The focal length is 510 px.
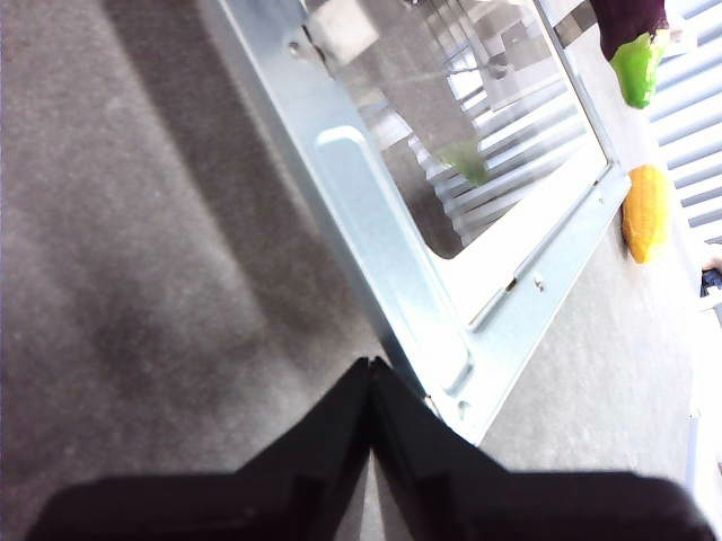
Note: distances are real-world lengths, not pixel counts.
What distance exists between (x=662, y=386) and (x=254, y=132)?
1.415 ft

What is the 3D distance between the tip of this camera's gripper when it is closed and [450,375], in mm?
22

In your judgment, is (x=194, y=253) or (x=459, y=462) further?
(x=194, y=253)

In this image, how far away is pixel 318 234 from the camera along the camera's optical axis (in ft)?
0.594

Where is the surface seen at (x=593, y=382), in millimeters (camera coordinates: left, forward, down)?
(-146, 335, 73)

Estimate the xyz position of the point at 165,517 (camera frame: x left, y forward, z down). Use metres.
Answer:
(0.021, 0.052, 0.025)

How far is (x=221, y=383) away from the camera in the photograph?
0.453 ft

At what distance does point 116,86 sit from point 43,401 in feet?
0.276

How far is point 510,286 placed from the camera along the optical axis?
0.176 meters

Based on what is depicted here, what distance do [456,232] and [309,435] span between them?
0.167m

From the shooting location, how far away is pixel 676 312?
0.564 meters

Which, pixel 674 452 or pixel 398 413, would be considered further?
pixel 674 452

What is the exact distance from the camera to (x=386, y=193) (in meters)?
0.130

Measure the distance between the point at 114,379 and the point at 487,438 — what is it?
162 millimetres

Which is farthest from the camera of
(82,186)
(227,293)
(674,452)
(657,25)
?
(674,452)

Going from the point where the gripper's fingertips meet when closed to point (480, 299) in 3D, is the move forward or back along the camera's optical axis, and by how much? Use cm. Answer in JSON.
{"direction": "forward", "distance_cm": 3.6}

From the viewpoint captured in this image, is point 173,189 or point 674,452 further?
point 674,452

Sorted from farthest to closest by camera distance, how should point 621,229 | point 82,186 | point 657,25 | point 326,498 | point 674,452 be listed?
point 621,229
point 674,452
point 657,25
point 82,186
point 326,498

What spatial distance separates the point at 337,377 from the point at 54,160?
0.330 ft

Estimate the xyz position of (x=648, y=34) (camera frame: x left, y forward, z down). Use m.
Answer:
(-0.121, 0.223, -0.103)

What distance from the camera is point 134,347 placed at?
0.407 feet

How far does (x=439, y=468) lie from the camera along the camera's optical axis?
0.079m

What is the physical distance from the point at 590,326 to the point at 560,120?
0.469 ft

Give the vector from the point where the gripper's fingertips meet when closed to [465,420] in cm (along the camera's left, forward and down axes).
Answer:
(-2.3, 0.6, 0.8)

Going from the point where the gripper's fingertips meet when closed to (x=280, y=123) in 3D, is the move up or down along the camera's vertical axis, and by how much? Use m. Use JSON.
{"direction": "up", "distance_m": 0.062}

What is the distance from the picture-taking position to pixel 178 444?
0.412ft

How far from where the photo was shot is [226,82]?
0.554 feet
